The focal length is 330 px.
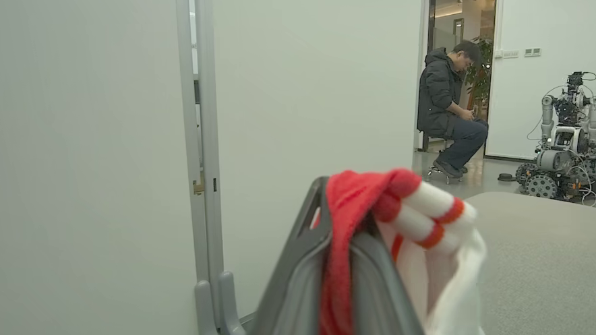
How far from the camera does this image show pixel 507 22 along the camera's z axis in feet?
11.348

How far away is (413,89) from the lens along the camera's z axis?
1430mm

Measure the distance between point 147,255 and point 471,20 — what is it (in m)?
4.357

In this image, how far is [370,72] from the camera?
3.987 ft

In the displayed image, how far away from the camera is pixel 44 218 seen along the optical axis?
0.641 metres

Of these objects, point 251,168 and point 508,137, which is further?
point 508,137

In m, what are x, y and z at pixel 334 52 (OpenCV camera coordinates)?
(0.123, -0.376, 1.083)

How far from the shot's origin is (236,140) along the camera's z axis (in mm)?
888

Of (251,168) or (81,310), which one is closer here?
(81,310)

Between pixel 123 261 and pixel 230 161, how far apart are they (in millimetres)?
332

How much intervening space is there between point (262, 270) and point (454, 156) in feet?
7.232

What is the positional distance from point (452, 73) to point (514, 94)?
1.424 meters

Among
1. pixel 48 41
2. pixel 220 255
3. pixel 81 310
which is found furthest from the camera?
pixel 220 255

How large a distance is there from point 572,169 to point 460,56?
3.952 feet

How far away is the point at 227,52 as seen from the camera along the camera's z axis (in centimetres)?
84.0

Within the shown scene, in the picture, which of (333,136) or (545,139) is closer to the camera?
(333,136)

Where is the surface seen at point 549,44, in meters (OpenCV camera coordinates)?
(2.590, -1.277, 3.171)

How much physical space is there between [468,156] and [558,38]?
180.3 cm

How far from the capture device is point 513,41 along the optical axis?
3.431 metres

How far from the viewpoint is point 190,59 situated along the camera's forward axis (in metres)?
0.786

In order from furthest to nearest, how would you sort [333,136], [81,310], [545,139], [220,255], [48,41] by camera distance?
[545,139] > [333,136] > [220,255] > [81,310] > [48,41]

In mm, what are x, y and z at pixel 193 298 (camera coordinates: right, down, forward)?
(-264, 334, 863)

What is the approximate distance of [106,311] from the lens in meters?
0.731
